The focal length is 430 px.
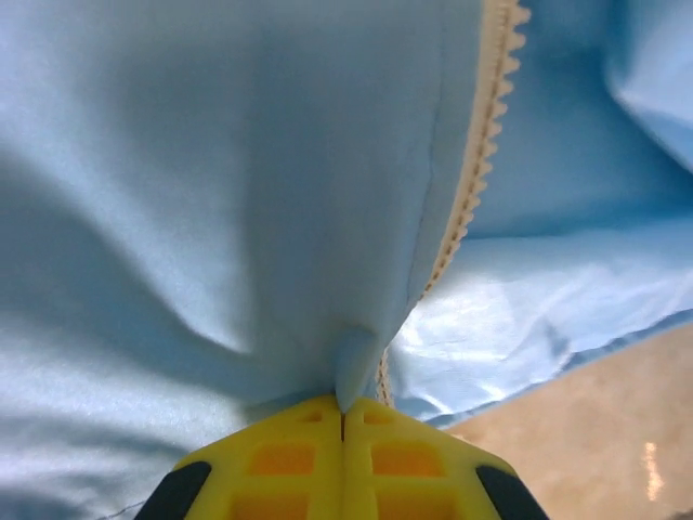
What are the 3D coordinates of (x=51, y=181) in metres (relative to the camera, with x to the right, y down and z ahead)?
(-0.058, -0.017, 0.085)

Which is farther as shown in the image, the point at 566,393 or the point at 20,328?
the point at 566,393

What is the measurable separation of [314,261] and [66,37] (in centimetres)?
6.7

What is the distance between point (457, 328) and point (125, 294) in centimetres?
8.9

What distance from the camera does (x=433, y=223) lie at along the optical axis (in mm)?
109

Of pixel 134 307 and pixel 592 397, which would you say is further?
pixel 592 397

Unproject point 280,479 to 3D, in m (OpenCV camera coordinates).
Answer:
(-0.008, 0.031, 0.061)

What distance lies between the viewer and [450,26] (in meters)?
0.10

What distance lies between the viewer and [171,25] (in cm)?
8.5

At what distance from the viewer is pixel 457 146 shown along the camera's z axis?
0.11 metres

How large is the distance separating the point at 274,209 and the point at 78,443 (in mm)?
69

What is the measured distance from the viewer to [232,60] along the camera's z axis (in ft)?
0.29

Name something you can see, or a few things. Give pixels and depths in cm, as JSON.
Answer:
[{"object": "zipper", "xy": [479, 163], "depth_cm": 11.2}]

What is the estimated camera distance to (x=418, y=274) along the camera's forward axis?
111 millimetres

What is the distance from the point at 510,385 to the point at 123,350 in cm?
11.4

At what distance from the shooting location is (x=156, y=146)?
91 millimetres

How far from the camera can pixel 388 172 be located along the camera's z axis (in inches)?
4.01

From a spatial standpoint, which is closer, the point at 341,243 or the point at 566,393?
the point at 341,243
